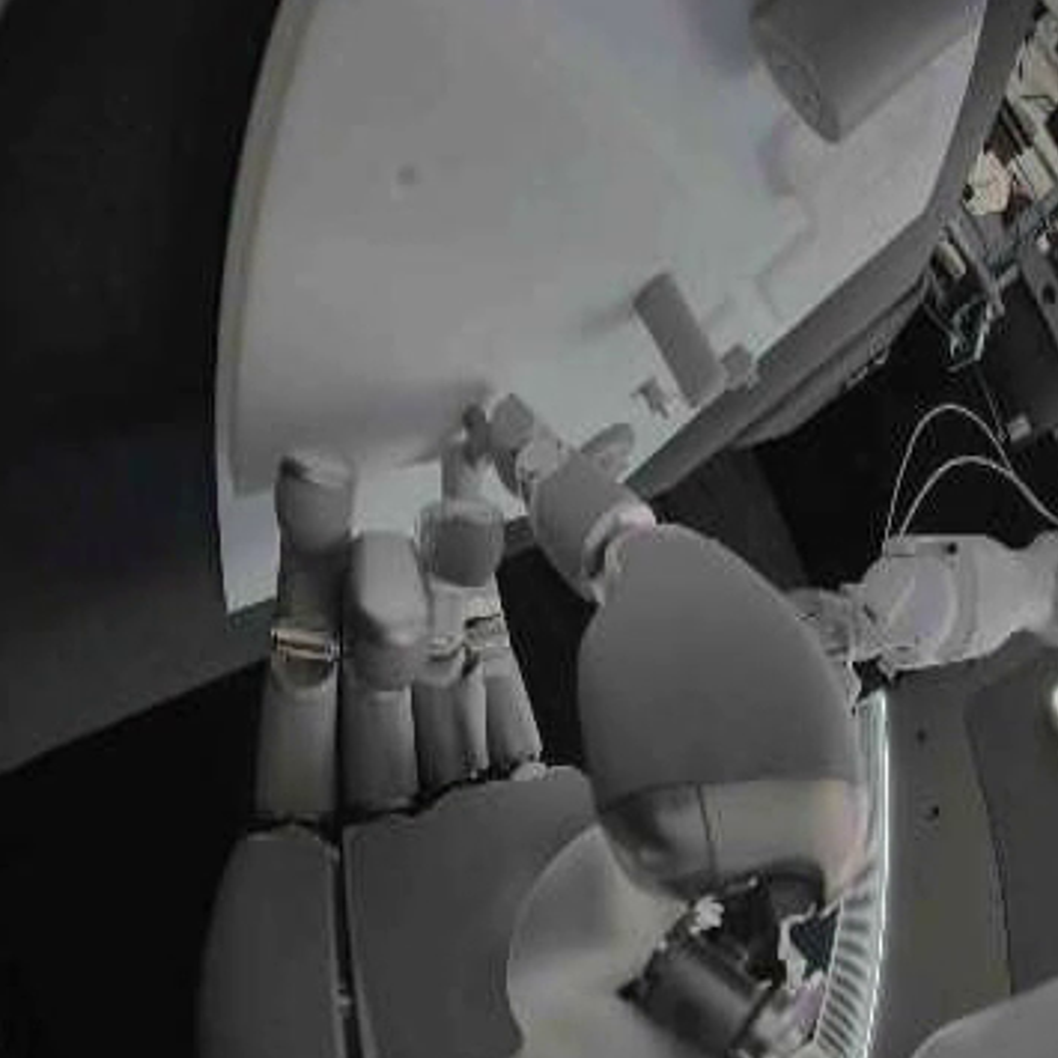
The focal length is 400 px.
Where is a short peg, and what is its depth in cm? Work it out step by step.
Position in the image: (678, 332)
Opposite edges: (646, 281), (713, 397)
Apparent span = √((713 - 646)² + (397 - 281)²) = 134 px
True span ≈ 4.0 cm
Distance = focal length · true span / apparent span = 400 · 4.0 / 134 = 11.9 cm
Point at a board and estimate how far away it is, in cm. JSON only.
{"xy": [499, 129], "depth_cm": 6.0}
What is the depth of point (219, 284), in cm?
6.7
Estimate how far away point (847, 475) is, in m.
2.727
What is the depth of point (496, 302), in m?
0.100
